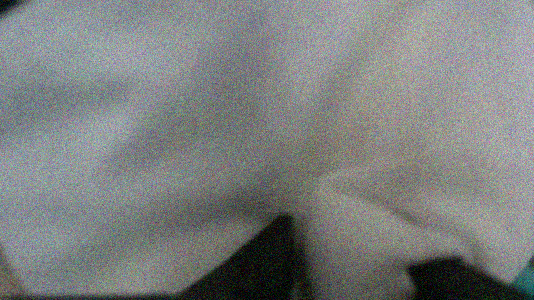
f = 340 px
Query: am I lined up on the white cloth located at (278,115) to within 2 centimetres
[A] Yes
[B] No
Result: B
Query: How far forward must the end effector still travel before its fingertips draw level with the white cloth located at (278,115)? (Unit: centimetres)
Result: 1.5 centimetres.
